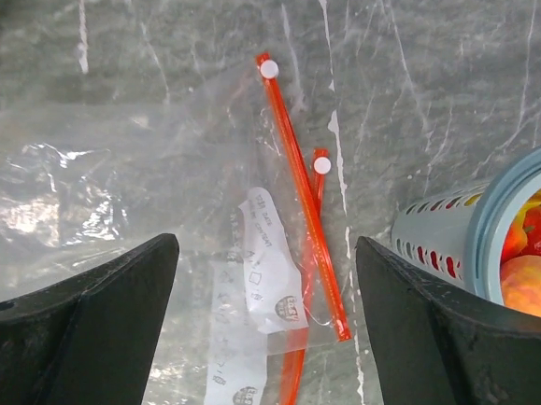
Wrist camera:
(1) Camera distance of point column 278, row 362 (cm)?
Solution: Maybe 34.3 cm.
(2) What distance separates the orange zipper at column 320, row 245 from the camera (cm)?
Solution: I'd estimate 34.4 cm.
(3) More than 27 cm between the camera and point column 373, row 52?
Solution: Yes
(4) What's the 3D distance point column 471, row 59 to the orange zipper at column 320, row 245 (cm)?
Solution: About 24.6 cm apart.
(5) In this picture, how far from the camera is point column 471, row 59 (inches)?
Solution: 14.3 in or so.
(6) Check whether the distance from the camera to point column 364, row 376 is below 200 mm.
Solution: No
